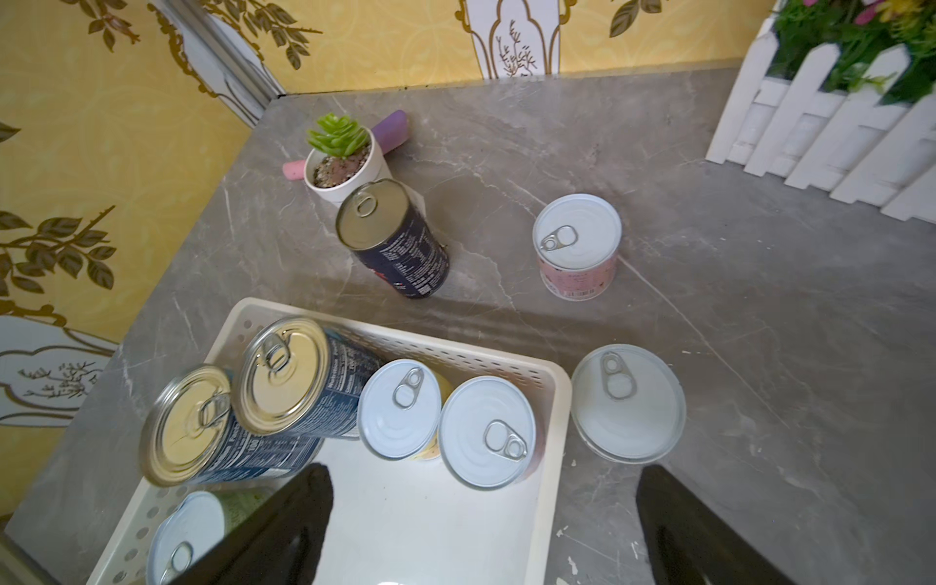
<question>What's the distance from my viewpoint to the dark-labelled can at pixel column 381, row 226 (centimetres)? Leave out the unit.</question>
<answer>29.5</answer>
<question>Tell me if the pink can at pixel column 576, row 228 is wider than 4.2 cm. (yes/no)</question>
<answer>Yes.</answer>
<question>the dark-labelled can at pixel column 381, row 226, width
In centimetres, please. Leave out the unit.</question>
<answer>7.0</answer>
